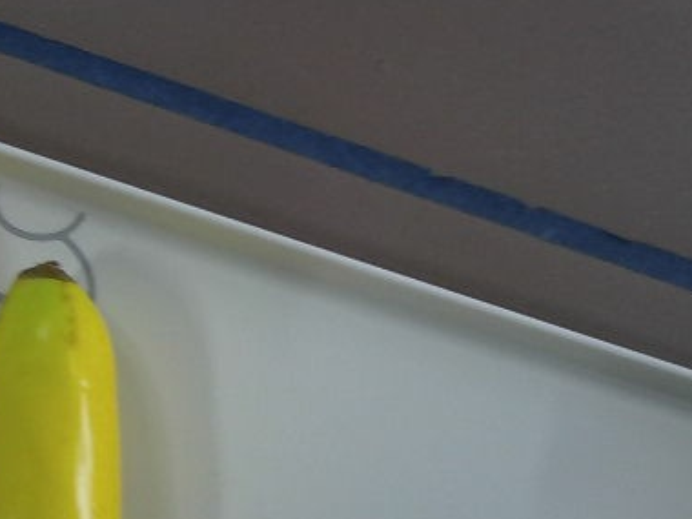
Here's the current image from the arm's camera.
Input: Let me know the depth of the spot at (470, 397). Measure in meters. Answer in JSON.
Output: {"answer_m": 0.268}
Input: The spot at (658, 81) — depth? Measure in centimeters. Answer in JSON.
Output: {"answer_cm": 28.6}
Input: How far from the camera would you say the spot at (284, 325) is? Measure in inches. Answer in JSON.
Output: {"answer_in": 10.5}
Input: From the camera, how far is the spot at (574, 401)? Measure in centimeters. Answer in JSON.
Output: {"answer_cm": 26.9}
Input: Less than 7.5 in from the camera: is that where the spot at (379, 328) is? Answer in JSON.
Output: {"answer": false}
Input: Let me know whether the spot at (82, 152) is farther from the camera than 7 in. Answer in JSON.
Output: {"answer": true}
